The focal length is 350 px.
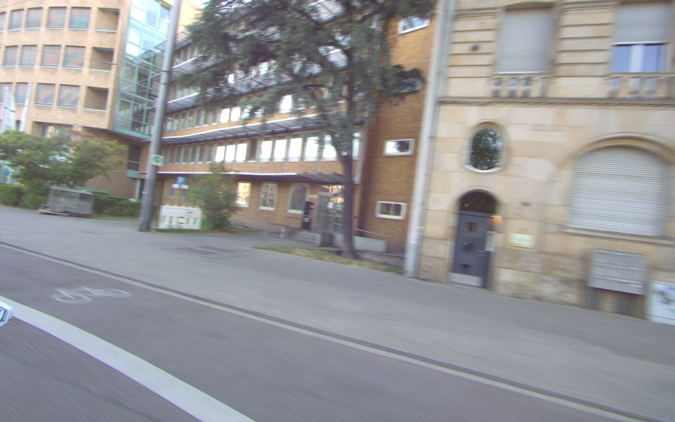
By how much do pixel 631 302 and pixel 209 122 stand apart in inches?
1144

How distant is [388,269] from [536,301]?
439 centimetres

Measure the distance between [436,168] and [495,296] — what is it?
398 centimetres

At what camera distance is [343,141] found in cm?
1084

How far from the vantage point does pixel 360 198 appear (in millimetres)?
18062

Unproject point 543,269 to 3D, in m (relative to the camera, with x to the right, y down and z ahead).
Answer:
(5.78, 1.34, 9.79)

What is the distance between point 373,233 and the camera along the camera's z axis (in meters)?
18.0

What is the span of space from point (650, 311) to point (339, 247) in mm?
11221

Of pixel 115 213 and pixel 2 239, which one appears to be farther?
pixel 115 213

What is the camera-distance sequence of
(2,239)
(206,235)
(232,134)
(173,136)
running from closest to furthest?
(2,239) → (206,235) → (232,134) → (173,136)

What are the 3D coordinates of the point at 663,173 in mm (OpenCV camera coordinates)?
(8730, -1209, 9319)

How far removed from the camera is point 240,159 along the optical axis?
26.4 meters

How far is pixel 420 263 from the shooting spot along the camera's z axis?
35.1ft

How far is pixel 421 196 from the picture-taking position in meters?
11.0

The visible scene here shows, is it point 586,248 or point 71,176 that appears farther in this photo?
point 71,176

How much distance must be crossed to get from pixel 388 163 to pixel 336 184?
316 cm

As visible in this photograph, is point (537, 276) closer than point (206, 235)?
Yes

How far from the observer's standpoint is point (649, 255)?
909 centimetres

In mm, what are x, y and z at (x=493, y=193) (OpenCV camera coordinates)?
(4536, -758, 10200)

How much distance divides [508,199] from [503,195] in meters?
0.17

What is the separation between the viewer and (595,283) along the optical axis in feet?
30.2

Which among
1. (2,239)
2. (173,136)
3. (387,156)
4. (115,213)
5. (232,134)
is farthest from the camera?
(173,136)

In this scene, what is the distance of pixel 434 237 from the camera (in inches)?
420
